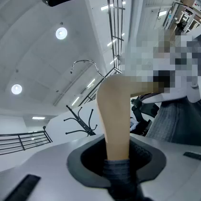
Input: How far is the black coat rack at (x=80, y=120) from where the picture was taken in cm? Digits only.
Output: 88.0
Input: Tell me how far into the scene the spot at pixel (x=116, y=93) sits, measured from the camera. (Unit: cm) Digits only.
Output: 9.9
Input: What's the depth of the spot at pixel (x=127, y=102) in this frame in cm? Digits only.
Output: 9.6
